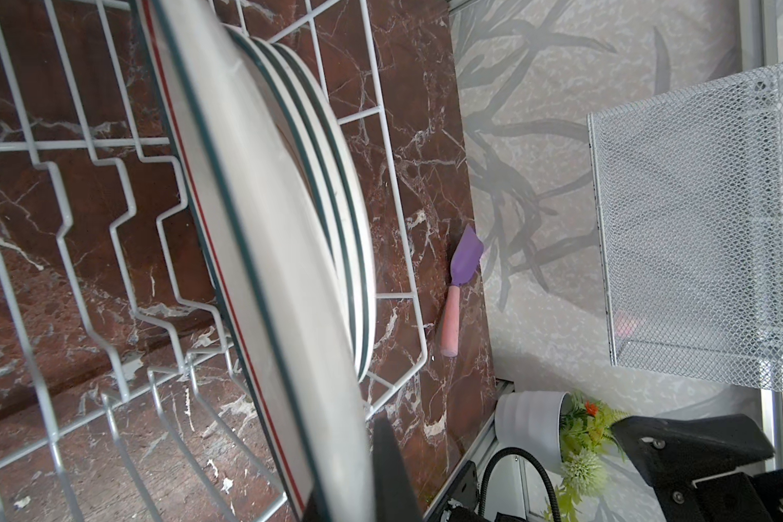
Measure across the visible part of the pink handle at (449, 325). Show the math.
Real size ≈ 10.5 cm
Edge pixels: (448, 357), (452, 285)
Apparent size = sqrt((452 - 448)^2 + (357 - 285)^2) = 72 px
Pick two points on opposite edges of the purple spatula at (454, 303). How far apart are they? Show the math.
Real size ≈ 20.1 cm
Edge pixels: (442, 354), (474, 229)
Apparent size = sqrt((474 - 442)^2 + (354 - 229)^2) = 129 px
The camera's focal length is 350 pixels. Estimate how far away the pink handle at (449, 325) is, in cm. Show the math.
Depth = focal length * real size / apparent size = 350 * 10.5 / 72 = 51.0 cm
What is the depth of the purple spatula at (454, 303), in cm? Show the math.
Depth = focal length * real size / apparent size = 350 * 20.1 / 129 = 54.5 cm
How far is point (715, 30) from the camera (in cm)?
45.9
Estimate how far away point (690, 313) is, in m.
0.508
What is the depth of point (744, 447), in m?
0.182
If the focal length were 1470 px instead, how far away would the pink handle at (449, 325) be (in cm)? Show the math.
Depth = focal length * real size / apparent size = 1470 * 10.5 / 72 = 214.4 cm
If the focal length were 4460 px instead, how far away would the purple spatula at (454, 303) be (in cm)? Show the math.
Depth = focal length * real size / apparent size = 4460 * 20.1 / 129 = 694.9 cm
